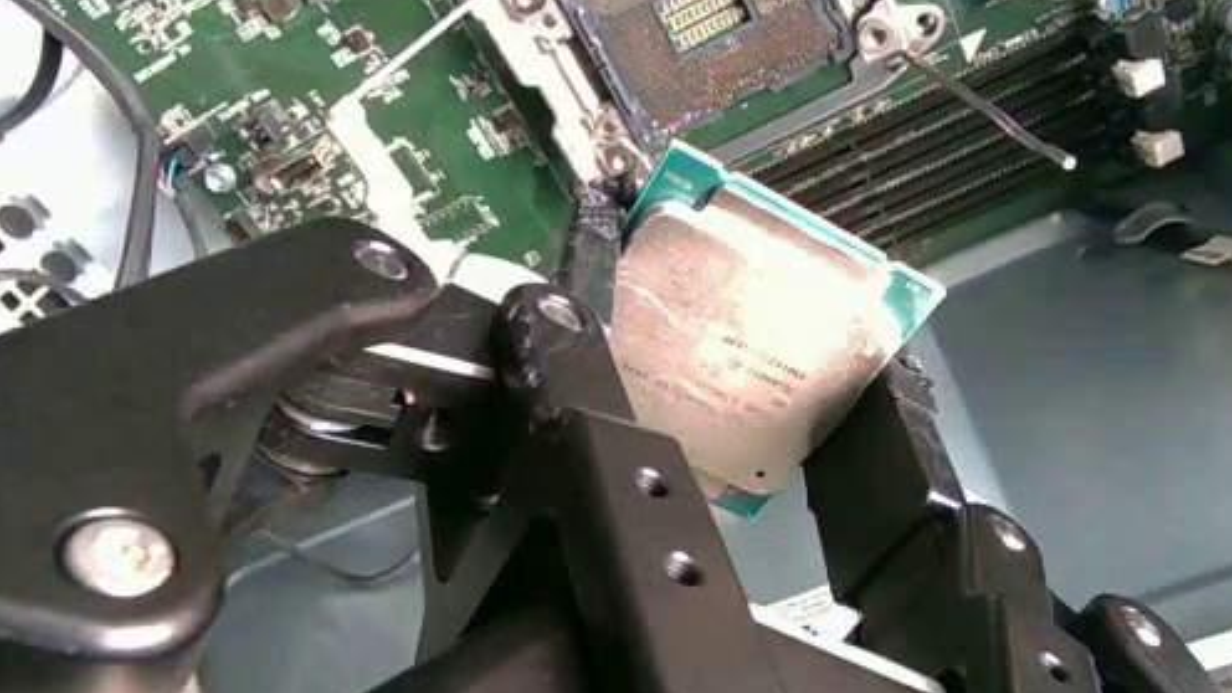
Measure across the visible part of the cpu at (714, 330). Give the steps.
Physical size ≈ 3.9 cm
Endpoints: (616, 275), (850, 406)
Size in the image = √((850 - 616)² + (406 - 275)²) = 268 px
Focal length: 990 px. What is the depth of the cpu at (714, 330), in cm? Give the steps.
Depth = focal length · physical size / size in the image = 990 · 3.9 / 268 = 14.4 cm
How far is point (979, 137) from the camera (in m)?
0.255
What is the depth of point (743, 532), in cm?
23.2
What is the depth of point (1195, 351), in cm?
21.2
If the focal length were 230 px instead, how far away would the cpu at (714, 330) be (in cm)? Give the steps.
Depth = focal length · physical size / size in the image = 230 · 3.9 / 268 = 3.3 cm
